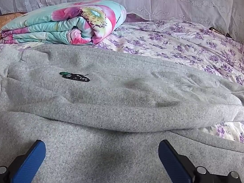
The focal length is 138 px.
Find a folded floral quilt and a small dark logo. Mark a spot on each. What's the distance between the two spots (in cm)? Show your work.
Folded floral quilt: pixel (67, 23), depth ≈ 33.5 cm
Small dark logo: pixel (75, 76), depth ≈ 19.1 cm
Difference in the image plane ≈ 19.6 cm
Depth difference = 33.5 − 19.1 = 14.4 cm
Distance = √(difference in the image plane² + depth difference²) = √(19.6² + 14.4²) = 24.3 cm
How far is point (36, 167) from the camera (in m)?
0.090
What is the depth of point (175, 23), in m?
0.499
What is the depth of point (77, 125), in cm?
14.0
